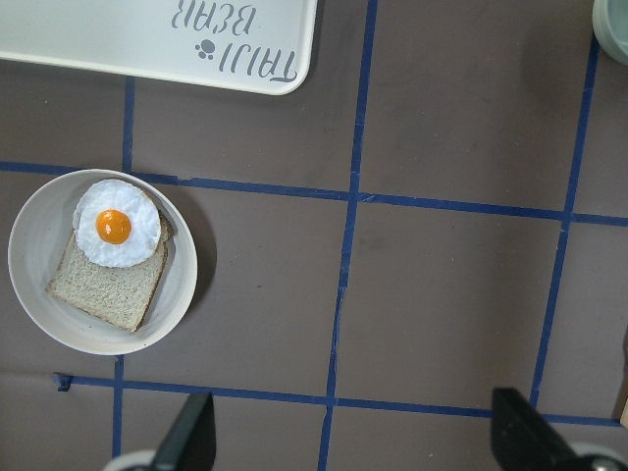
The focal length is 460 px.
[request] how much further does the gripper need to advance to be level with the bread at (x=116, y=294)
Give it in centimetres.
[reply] Still 32.6 centimetres.
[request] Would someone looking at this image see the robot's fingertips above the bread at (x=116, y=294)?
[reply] No.
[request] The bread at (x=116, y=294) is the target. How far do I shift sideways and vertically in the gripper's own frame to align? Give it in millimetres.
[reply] Go 227 millimetres left and 42 millimetres down.
